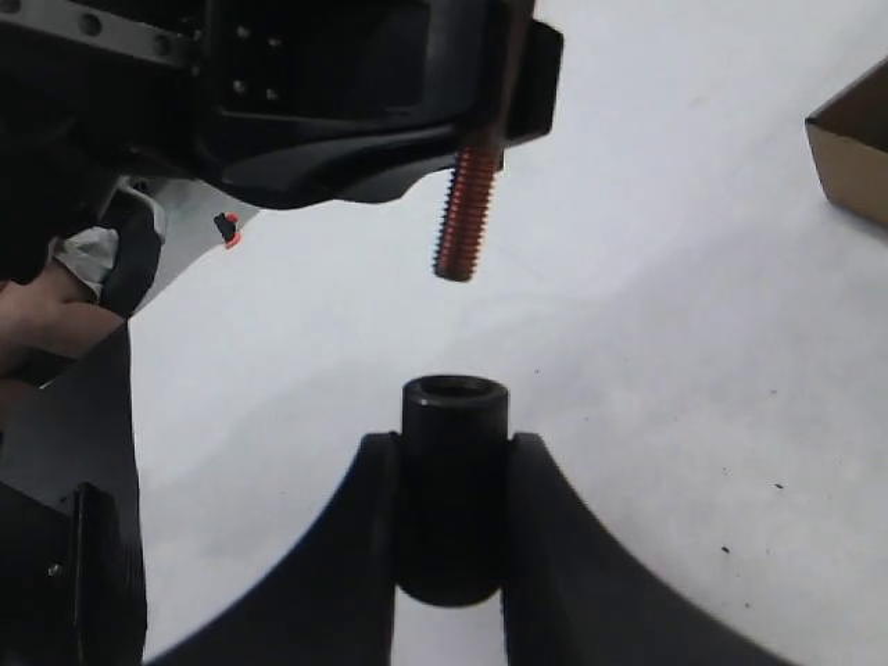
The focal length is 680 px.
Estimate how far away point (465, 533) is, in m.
0.113
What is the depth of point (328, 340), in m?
0.481
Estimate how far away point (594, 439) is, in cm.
31.8
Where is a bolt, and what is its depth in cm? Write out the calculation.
Location: (461, 239)
Edges: (452, 281), (480, 149)
Size in pixels = sqrt((480 - 452)^2 + (281 - 149)^2) = 135 px
Actual size ≈ 2.5 cm
Distance from the camera = focal length * actual size / size in pixels = 680 * 2.5 / 135 = 12.6 cm
